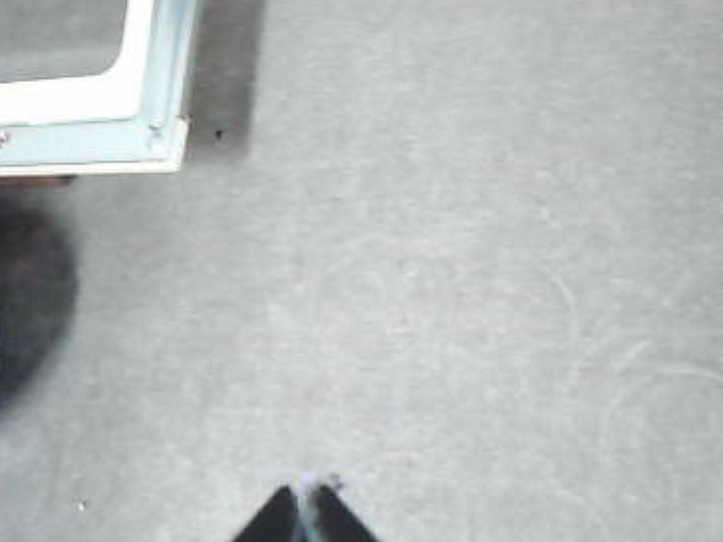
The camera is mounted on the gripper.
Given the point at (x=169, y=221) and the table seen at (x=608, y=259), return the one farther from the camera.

The point at (x=169, y=221)

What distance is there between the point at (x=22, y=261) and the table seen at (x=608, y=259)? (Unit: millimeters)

259 millimetres

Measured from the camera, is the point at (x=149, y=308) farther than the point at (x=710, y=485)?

Yes

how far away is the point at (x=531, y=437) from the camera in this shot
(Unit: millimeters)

317 millimetres

